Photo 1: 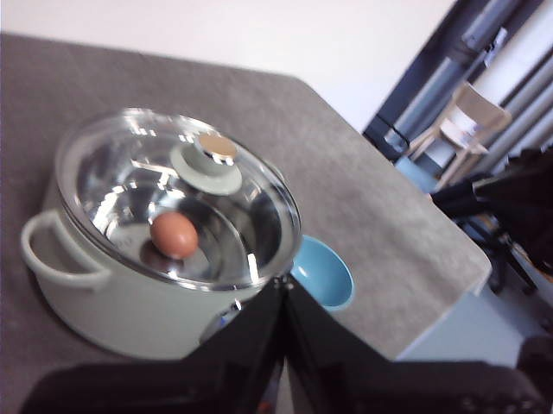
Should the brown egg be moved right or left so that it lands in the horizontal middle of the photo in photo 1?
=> right
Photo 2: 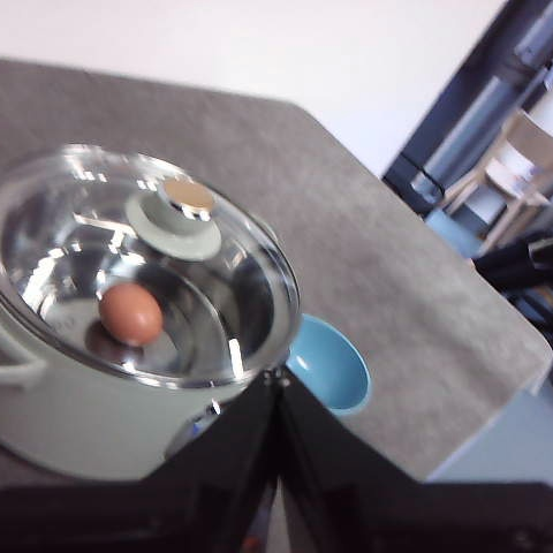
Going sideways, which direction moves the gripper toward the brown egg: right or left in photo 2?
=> left
